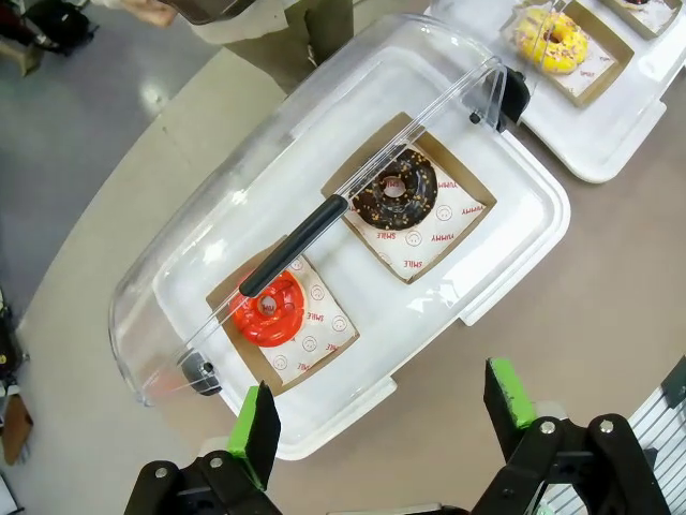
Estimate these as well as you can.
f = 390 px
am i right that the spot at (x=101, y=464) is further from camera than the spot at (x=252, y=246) yes
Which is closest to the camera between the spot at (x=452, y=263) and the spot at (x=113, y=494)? the spot at (x=452, y=263)
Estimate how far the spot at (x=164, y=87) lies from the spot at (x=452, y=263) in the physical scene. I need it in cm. 172.4 cm
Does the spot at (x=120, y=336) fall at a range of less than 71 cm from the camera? yes
